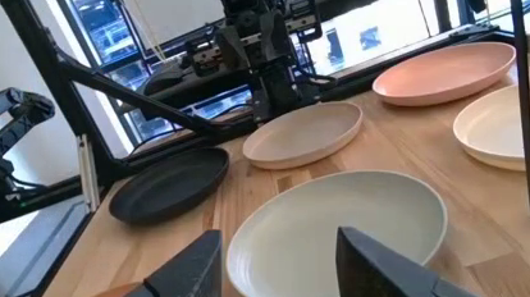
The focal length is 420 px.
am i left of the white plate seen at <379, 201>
yep
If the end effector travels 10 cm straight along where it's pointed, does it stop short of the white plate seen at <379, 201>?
yep
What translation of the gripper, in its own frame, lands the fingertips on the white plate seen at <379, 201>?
right by 13.0 cm / down by 11.8 cm / forward by 29.2 cm
